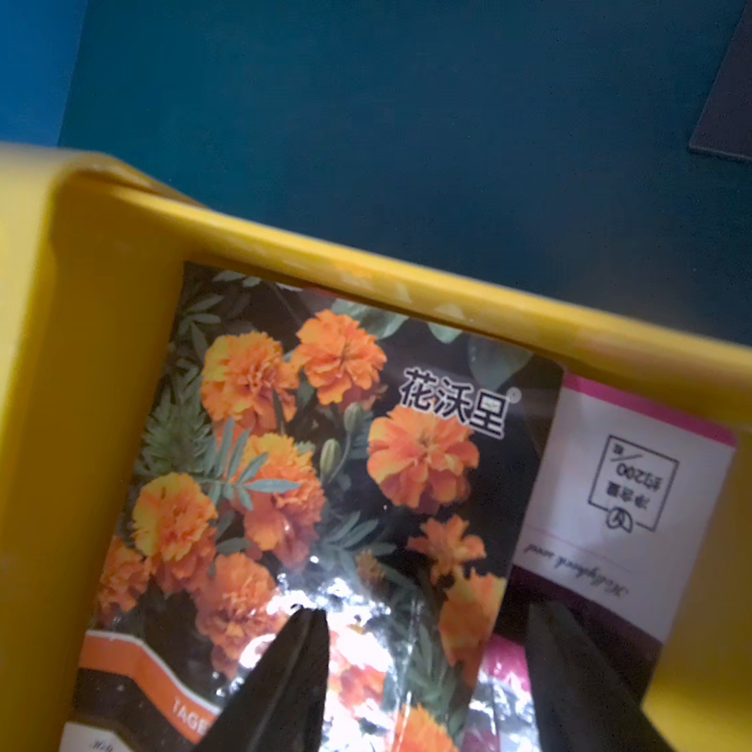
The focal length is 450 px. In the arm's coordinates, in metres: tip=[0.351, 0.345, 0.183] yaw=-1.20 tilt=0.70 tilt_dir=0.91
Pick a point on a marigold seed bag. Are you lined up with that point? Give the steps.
Marigold seed bag: pixel (303, 454)
Where the gripper would land, going straight down: (442, 644)
Error right in the picture ≈ -0.031 m
Error up in the picture ≈ 0.037 m
Picture right, in the arm's axes = (cos(yaw), sin(yaw)) = (cos(-1.20), sin(-1.20)) = (0.362, -0.932)
Picture up, in the arm's axes = (-sin(yaw), cos(yaw)) = (0.932, 0.362)
Move = error right × picture right + error up × picture up = -0.031 × (0.362, -0.932) + 0.037 × (0.932, 0.362) = (0.023, 0.042) m
Target = tip + move = (0.351, 0.345) + (0.023, 0.042) = (0.374, 0.387) m
Length of the move = √(0.023² + 0.042²) = 0.048 m
Lined up (within 0.02 m)? 0.048 ≥ 0.02, so no
